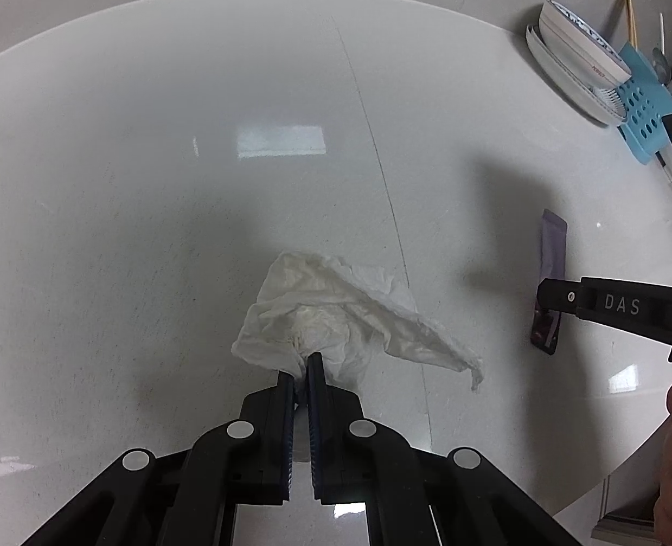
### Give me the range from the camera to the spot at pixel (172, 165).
about 17.6 cm

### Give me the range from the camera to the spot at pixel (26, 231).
about 14.3 cm

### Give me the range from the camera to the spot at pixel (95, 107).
about 18.2 cm

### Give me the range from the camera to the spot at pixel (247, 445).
about 6.7 cm

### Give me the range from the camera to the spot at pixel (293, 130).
about 20.0 cm

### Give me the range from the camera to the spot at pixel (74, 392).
about 12.3 cm

